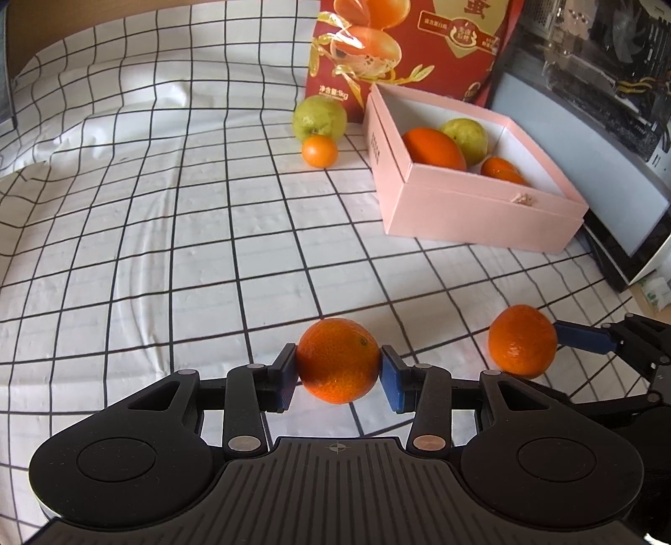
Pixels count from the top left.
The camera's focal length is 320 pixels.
Would denying that the green fruit located at x=468, y=138 is to the right of the small orange located at x=320, y=152 be a mistake?
yes
Someone sees this photo reflected in a mirror. Which half, left or right, should they look at to find the green fruit located at x=468, y=138?
left
